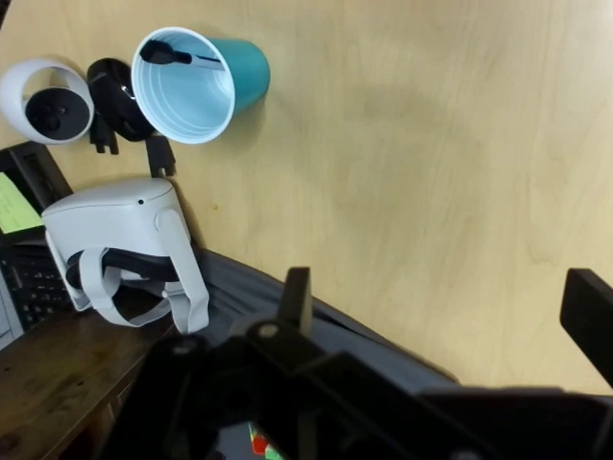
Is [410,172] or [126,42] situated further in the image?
[126,42]

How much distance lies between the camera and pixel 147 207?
0.54 m

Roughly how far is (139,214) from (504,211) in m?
0.40

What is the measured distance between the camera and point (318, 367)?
9.4 centimetres

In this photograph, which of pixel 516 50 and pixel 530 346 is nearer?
pixel 516 50

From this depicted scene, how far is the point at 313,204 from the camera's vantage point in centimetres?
54.6

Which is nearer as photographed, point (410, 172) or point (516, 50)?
point (516, 50)

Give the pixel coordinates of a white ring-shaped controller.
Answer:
(47,102)

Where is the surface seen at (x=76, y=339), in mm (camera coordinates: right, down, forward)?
(-282, 135, 605)

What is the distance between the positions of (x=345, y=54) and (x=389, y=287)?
0.27 meters

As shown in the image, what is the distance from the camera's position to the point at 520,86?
0.43 meters

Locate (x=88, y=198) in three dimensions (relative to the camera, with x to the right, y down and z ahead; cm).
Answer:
(-24.5, -3.6, 55.5)

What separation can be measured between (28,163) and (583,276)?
0.66 meters

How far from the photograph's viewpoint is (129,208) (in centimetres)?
53.3

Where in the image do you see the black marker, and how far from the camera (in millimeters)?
(165, 53), 412 millimeters

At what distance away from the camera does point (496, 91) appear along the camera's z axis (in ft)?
1.43

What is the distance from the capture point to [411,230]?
0.52 metres

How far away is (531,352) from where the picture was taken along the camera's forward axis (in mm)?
541

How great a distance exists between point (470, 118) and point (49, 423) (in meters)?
0.51
